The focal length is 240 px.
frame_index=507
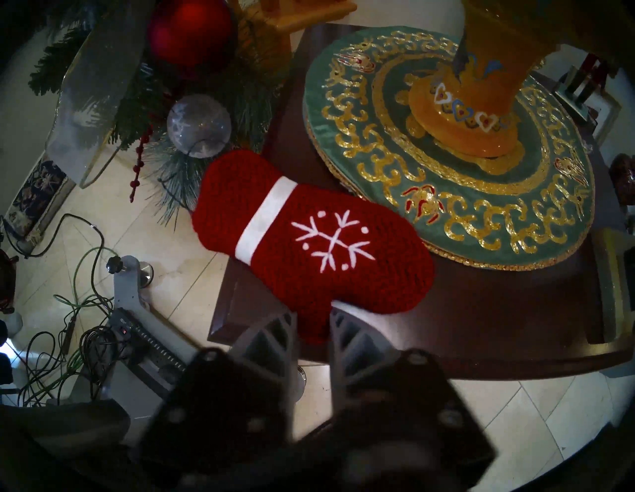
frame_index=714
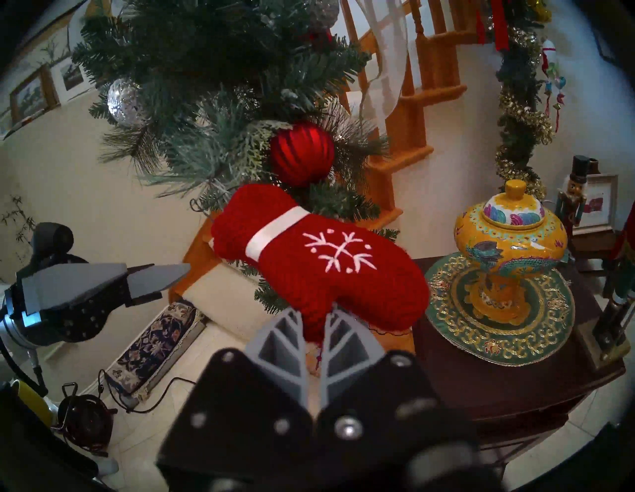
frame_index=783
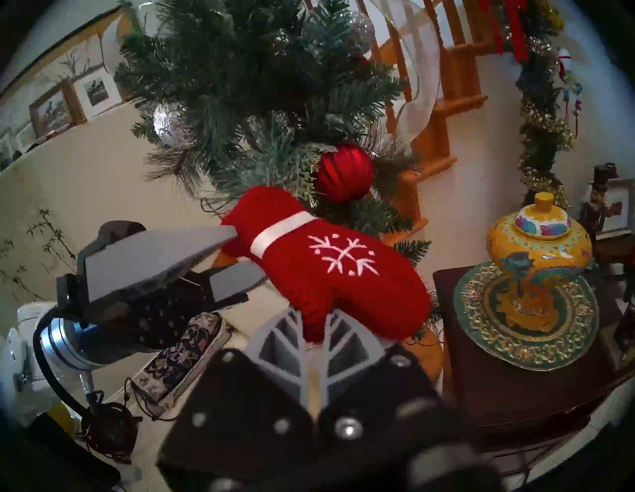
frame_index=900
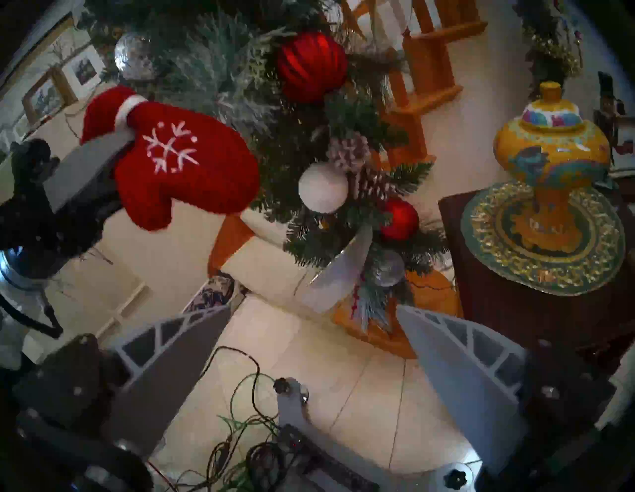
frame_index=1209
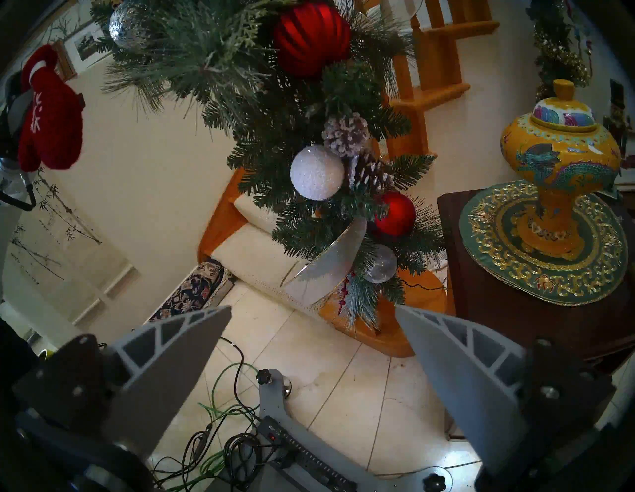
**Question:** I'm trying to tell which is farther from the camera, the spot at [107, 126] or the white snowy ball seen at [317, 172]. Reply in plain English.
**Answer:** When the spot at [107, 126] and the white snowy ball seen at [317, 172] are compared by camera distance, the farther is the spot at [107, 126].

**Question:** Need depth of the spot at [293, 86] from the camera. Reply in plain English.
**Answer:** In camera coordinates, the spot at [293, 86] has a depth of 24.0 cm.

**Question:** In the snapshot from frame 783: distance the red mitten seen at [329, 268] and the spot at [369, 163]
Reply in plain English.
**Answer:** The distance of the red mitten seen at [329, 268] from the spot at [369, 163] is about 21.6 cm.

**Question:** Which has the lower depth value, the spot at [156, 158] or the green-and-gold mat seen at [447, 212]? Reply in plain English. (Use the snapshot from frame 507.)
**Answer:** From the camera's viewpoint, the closer of the spot at [156, 158] and the green-and-gold mat seen at [447, 212] is the green-and-gold mat seen at [447, 212].

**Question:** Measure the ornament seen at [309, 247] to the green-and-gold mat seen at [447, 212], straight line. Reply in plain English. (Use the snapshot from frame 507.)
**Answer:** The estimated distance from the green-and-gold mat seen at [447, 212] to the ornament seen at [309, 247] is 8.4 cm.

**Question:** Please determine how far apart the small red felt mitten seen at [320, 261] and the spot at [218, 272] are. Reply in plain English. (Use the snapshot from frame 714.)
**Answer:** The direct distance between the small red felt mitten seen at [320, 261] and the spot at [218, 272] works out to 172.1 cm.

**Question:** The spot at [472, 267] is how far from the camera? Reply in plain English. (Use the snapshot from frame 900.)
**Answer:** The spot at [472, 267] has a depth from the camera of 32.3 cm.

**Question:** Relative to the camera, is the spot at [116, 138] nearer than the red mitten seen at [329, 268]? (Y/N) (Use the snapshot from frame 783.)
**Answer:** N

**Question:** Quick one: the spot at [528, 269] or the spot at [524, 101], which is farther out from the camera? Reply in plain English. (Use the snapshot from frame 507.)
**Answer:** Of the spot at [524, 101] and the spot at [528, 269], the one farther from the camera is the spot at [524, 101].

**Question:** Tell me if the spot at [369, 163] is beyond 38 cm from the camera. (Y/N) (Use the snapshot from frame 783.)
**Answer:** N

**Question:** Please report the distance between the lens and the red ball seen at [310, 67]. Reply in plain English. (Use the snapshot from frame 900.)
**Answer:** The distance from the camera to the red ball seen at [310, 67] is 21.5 cm.

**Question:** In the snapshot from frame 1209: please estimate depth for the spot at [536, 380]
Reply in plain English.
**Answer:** The range from the camera to the spot at [536, 380] is 4.3 cm.

